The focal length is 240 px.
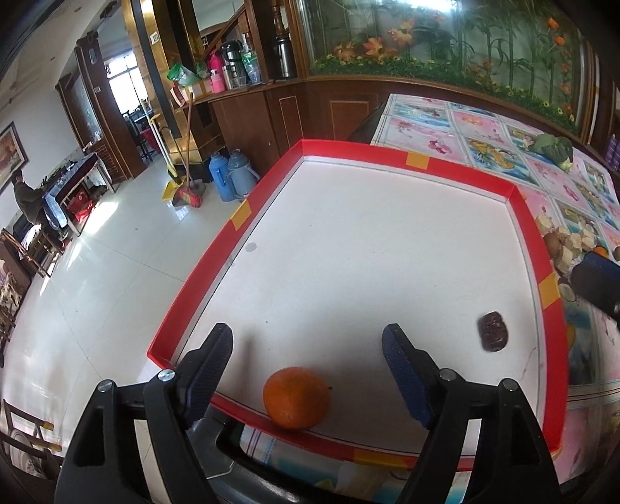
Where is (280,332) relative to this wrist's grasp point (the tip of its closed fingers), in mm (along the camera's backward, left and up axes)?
(-13, 17, -8)

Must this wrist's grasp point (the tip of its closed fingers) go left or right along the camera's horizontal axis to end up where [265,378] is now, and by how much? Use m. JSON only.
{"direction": "left", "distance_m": 0.024}

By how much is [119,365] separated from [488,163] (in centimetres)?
163.5

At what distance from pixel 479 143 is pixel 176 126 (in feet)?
6.710

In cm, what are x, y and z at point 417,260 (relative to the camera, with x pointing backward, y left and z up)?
(-16.6, -8.2, 0.2)

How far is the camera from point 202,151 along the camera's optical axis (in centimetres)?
170.8

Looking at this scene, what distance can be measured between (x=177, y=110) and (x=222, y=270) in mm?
1892

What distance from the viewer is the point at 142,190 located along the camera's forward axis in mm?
2213

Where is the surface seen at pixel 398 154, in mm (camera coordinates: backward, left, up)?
(-227, -98, 116)

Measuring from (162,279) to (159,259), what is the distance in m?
0.205

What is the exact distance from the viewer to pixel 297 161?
0.253 m

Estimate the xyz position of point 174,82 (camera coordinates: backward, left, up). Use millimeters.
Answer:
(-1159, 969, 1308)

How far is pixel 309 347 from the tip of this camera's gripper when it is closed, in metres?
0.016

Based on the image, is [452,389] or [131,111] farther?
[131,111]

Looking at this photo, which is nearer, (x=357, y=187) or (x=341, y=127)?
(x=357, y=187)

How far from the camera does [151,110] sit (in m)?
1.458

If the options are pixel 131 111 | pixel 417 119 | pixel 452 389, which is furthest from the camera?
pixel 131 111

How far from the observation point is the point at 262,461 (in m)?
0.101

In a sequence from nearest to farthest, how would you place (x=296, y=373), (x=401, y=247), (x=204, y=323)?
(x=296, y=373), (x=204, y=323), (x=401, y=247)

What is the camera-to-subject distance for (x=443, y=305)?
14.1 cm

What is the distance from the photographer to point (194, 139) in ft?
5.216

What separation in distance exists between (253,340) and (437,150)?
0.356 meters

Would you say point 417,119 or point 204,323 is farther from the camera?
point 417,119

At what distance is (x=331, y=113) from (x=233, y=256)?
53.78 inches

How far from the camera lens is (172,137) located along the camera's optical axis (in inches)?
63.06

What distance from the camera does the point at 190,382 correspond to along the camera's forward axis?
0.068 m

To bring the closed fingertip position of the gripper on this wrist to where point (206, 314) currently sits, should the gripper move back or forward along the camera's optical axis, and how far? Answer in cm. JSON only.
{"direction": "forward", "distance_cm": 2.5}
